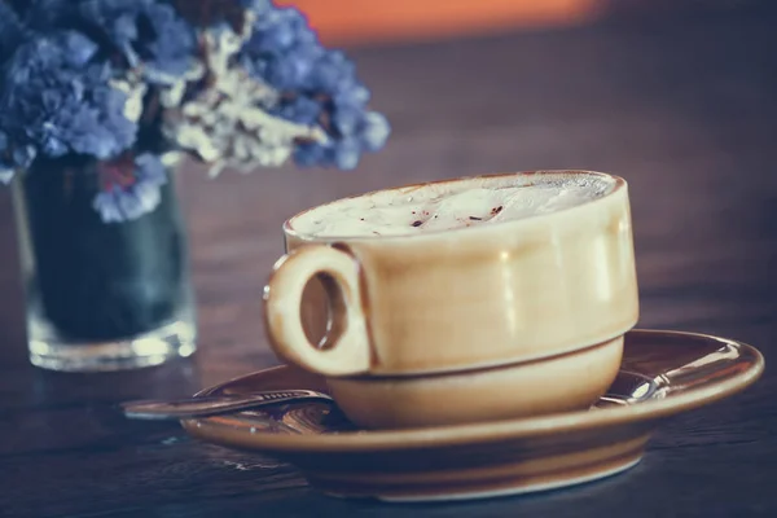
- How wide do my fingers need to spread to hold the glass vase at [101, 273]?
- about 2.9 inches
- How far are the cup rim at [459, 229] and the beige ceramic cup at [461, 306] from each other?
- about 0.8 inches
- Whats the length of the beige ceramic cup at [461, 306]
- about 3.8 inches
